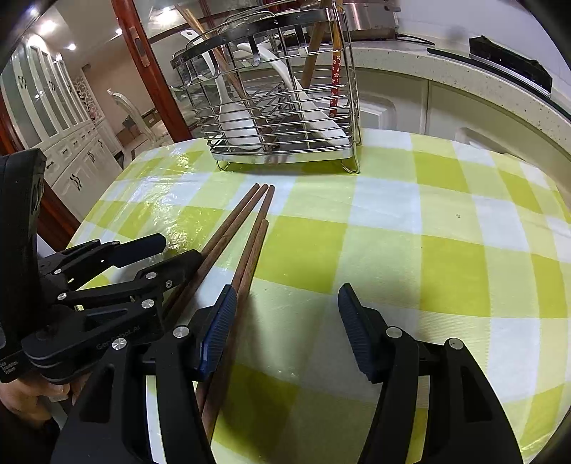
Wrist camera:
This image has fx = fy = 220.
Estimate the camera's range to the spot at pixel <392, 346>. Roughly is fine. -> Roughly 7 cm.
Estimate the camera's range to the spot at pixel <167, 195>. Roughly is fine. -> Roughly 25 cm.
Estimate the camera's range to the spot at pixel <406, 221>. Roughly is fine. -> Roughly 15 cm.
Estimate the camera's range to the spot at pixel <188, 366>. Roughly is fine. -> Roughly 6 cm.
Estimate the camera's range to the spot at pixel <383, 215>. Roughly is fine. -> Roughly 16 cm.
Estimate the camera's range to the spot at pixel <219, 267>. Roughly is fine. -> Roughly 16 cm.
